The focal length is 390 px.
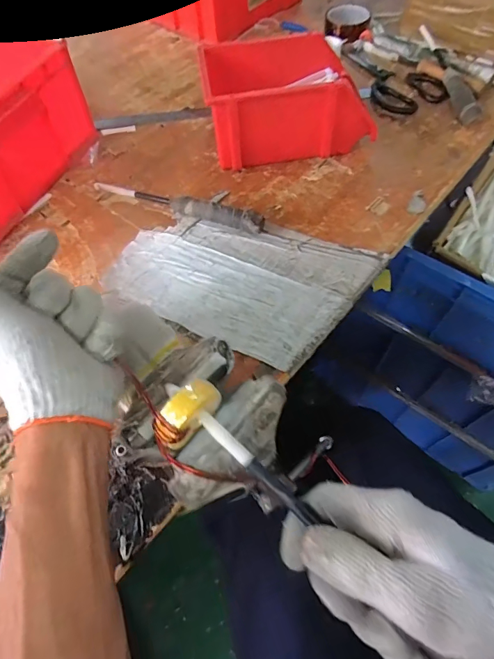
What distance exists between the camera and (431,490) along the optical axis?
1.081 m

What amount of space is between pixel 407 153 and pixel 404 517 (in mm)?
572

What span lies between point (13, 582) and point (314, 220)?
1.627 ft

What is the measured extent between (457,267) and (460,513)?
2.601 ft

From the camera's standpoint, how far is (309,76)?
2.086ft

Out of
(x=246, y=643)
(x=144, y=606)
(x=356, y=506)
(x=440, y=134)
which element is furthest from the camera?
(x=144, y=606)

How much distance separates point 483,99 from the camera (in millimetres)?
683

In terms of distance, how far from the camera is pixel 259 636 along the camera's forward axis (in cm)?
41.9

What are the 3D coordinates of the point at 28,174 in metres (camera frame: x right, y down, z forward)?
(-0.312, -0.220, 0.555)

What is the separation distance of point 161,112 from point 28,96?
26.0cm

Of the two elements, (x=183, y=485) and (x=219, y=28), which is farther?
(x=219, y=28)

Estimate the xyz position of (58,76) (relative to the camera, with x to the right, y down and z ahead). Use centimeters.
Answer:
(-26.7, -35.7, 55.1)

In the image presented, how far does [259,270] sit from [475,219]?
437mm

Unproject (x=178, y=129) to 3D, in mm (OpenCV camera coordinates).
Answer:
(-118, -343, 672)

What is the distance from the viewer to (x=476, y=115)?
625 millimetres

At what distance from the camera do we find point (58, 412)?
0.770 feet

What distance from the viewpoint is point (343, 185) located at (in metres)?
0.577

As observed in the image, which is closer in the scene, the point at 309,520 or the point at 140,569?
the point at 309,520

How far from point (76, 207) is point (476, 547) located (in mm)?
616

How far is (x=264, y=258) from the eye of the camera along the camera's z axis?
514 mm

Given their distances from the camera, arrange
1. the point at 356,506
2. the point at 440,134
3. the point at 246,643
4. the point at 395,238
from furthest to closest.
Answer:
1. the point at 440,134
2. the point at 395,238
3. the point at 246,643
4. the point at 356,506

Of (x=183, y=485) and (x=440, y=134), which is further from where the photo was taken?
(x=440, y=134)

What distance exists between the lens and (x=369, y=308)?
2.574ft
